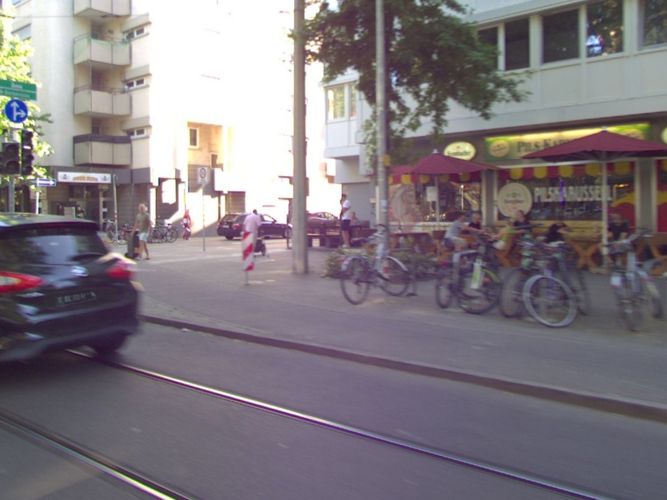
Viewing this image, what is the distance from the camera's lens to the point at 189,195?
33.2 metres

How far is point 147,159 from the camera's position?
30.9 meters

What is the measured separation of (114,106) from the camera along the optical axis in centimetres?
3138

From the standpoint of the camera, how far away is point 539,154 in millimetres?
16297

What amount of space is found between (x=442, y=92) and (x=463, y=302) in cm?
697

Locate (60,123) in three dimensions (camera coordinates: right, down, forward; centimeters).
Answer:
(-1472, -658, 3086)

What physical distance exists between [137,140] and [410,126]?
20.9 m

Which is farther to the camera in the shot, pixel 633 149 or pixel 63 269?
pixel 633 149

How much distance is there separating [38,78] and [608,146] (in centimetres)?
2910

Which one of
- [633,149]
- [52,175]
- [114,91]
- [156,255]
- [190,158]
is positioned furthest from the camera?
[190,158]

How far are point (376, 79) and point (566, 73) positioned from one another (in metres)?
4.89

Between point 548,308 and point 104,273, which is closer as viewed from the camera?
point 104,273

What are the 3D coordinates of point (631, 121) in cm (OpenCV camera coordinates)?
(703, -300, 1488)

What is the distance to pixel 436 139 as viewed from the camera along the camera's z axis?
1457cm

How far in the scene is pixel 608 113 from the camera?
1428 centimetres

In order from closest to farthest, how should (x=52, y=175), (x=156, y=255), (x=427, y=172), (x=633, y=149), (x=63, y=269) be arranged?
(x=63, y=269) < (x=156, y=255) < (x=633, y=149) < (x=427, y=172) < (x=52, y=175)

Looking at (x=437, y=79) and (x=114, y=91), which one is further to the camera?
(x=114, y=91)

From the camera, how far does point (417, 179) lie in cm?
1849

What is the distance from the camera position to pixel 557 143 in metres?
16.0

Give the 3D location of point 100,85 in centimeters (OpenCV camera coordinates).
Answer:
(-1358, -930, 3344)

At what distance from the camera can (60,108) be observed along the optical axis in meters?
30.8

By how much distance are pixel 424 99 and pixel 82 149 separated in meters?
20.9

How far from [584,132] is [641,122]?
4.22 ft
